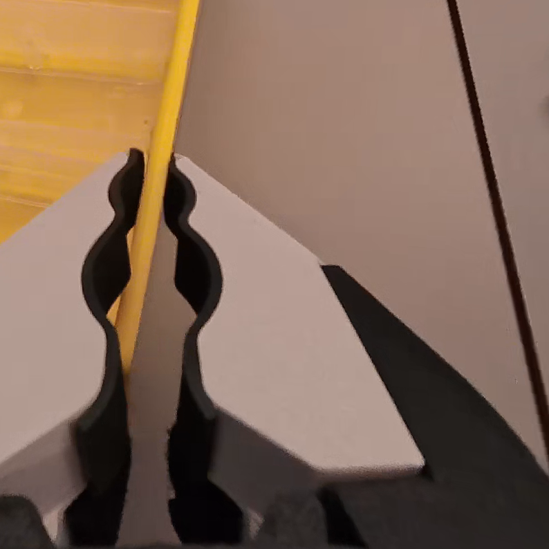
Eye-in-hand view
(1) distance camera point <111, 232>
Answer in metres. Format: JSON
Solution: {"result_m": 0.100}
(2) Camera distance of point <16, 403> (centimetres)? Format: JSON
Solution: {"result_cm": 6.9}
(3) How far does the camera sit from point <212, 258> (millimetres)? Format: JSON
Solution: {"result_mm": 97}
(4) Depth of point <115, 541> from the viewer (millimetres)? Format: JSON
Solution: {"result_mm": 197}
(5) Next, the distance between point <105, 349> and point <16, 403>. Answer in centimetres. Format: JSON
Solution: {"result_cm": 1.4}
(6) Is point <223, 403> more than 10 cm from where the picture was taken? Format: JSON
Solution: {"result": false}
